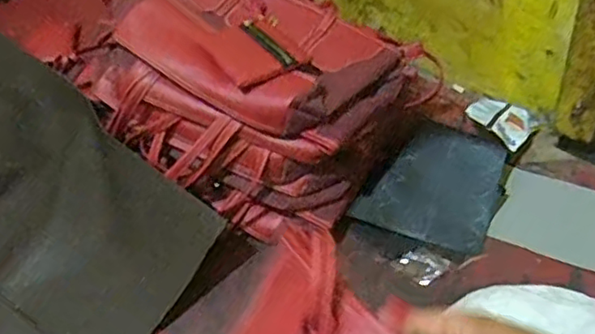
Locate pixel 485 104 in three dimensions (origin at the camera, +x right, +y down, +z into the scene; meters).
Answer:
(0.299, -0.099, 1.006)

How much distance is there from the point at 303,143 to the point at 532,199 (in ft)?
1.14

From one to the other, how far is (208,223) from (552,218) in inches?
19.18

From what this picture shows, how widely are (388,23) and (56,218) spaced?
0.64 meters

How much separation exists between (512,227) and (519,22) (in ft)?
0.96

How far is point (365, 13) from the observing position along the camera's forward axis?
1.17m

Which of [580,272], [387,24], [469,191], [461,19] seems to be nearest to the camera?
[580,272]

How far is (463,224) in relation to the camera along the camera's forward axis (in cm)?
89.4

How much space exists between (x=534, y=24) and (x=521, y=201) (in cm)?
25.0

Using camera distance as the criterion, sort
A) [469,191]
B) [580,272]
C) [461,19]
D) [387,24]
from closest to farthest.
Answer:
[580,272]
[469,191]
[461,19]
[387,24]

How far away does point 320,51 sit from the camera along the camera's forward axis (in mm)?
911

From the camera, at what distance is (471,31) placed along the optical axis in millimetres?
1005

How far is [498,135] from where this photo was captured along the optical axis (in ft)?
3.12

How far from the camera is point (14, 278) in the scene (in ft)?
3.03

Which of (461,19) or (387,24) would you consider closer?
(461,19)

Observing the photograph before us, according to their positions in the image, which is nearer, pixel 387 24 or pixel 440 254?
pixel 440 254

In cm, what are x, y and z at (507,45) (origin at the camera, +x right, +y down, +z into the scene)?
(31.5, -18.2, 94.9)

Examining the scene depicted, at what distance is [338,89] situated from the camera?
84.3 centimetres

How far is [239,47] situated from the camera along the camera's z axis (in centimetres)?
85.9

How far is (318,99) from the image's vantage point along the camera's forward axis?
0.82m

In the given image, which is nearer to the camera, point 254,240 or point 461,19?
point 254,240

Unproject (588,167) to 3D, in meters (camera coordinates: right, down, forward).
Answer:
(0.434, 0.001, 0.935)

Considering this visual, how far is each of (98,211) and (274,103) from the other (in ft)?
1.05
